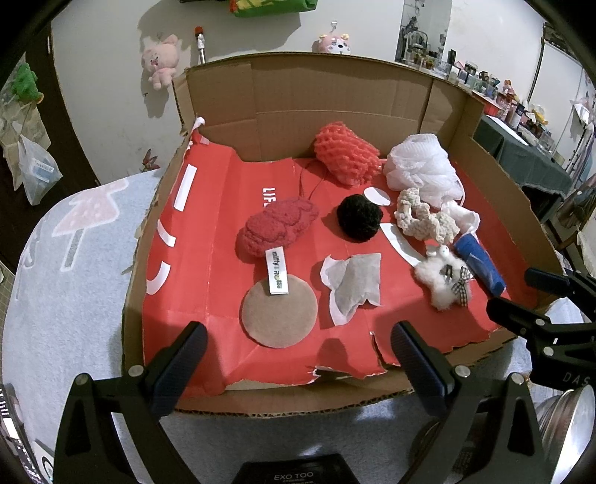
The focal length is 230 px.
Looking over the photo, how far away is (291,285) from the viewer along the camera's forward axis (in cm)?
16.2

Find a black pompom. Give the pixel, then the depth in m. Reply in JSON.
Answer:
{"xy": [359, 218], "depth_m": 0.180}

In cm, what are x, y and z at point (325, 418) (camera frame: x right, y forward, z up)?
(1.8, 12.3, -10.5)

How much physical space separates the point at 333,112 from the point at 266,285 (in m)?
0.21

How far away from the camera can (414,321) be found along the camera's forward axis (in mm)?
157

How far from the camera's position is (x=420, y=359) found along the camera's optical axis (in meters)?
0.07

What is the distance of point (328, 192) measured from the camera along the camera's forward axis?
235mm

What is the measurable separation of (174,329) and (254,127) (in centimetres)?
22.1

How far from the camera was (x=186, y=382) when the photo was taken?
0.259ft

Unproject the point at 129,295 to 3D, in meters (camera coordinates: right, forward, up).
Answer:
(-0.092, 0.099, -0.020)

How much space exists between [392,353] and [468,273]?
0.11 meters

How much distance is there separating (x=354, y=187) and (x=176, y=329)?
0.22 metres

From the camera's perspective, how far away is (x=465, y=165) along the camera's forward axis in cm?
23.9

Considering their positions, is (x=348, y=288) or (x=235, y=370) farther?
(x=348, y=288)

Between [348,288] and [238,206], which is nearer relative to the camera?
[348,288]

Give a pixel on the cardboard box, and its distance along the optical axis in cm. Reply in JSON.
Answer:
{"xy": [320, 100], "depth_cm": 20.8}

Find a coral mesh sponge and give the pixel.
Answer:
[346,154]

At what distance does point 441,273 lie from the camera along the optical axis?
0.17 metres

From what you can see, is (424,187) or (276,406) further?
(424,187)

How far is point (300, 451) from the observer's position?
0.11 m
